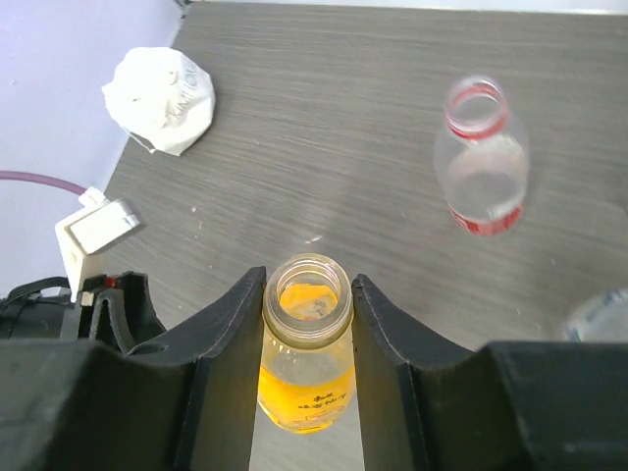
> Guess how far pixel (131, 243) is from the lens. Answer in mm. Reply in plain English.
The distance between the lens and pixel (131, 243) is 610 millimeters.
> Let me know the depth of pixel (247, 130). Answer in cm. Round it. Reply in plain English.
The z-distance from the camera to pixel (247, 130) is 56 centimeters.
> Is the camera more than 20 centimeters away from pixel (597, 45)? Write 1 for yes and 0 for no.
1
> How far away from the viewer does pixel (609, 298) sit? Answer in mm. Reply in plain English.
The distance between the lens and pixel (609, 298) is 226 millimeters.
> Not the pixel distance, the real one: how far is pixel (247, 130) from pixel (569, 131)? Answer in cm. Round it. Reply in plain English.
The actual distance between pixel (247, 130) and pixel (569, 131) is close to 40 centimeters.
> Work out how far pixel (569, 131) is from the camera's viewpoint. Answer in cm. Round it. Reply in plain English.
Measured from the camera, pixel (569, 131) is 38 centimeters away.
